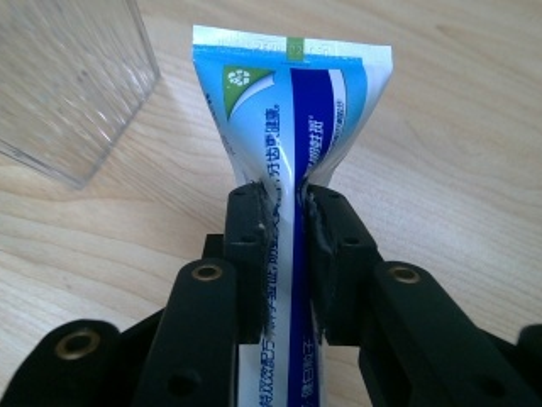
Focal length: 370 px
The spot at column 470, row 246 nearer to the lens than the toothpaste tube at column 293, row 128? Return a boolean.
False

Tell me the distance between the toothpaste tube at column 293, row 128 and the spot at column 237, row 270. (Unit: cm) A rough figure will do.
4 centimetres

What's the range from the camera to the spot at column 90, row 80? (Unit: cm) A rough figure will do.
15 centimetres

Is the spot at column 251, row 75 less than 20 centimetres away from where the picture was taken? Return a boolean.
True

